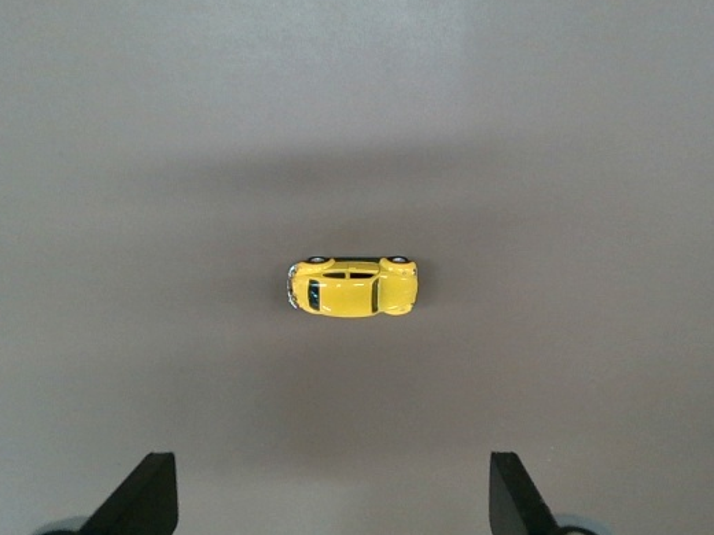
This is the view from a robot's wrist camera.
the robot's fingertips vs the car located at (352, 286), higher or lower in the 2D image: Lower
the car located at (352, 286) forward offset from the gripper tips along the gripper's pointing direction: 0.260 m
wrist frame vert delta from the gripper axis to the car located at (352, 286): Up: 0.021 m
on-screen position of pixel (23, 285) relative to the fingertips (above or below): Above
